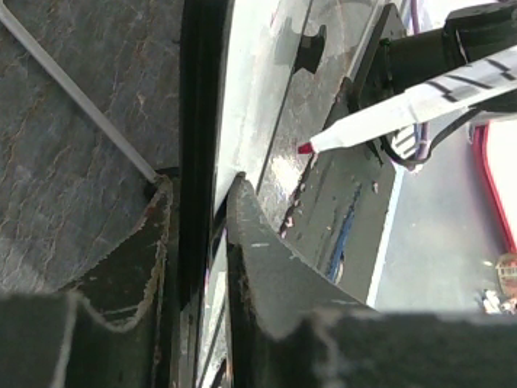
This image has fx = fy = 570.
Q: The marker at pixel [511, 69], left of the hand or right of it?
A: right
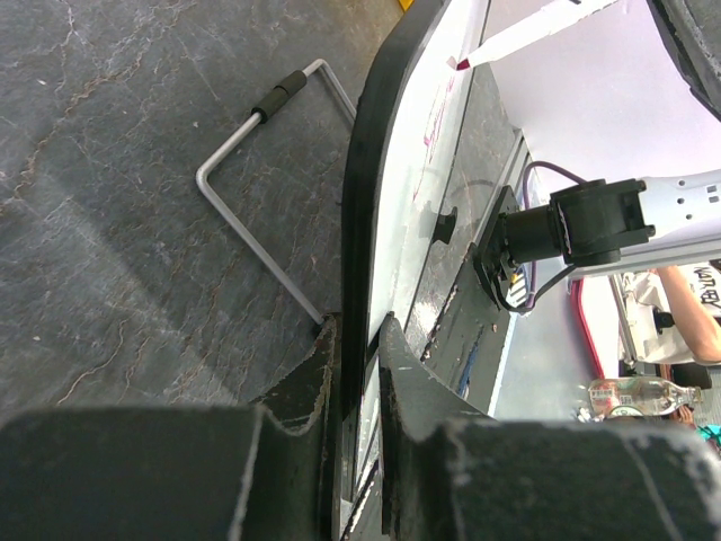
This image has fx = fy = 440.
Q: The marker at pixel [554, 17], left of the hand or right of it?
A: right
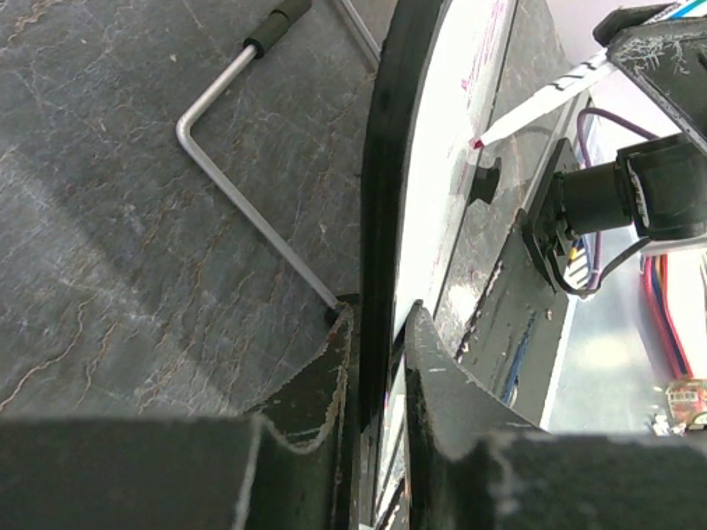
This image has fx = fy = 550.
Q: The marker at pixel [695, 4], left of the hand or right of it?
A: right
